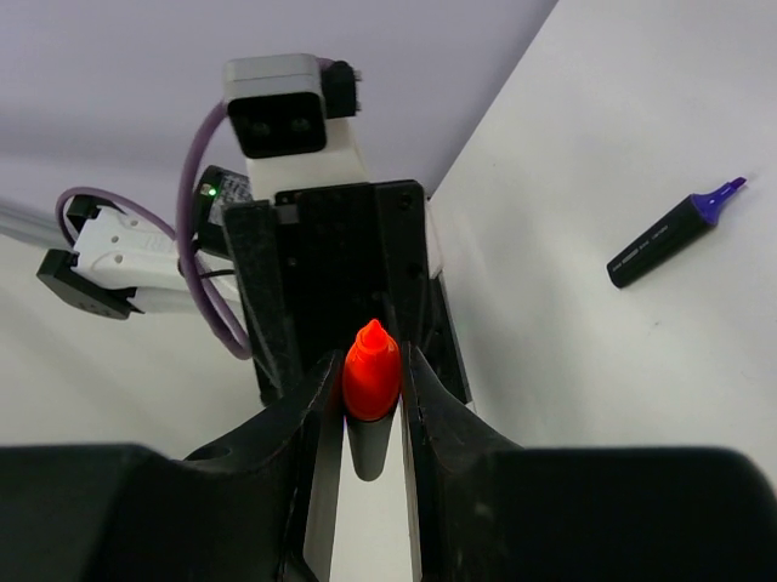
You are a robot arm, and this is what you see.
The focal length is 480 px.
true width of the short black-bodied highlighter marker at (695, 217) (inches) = 0.9
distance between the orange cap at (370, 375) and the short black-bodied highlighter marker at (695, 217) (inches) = 10.3
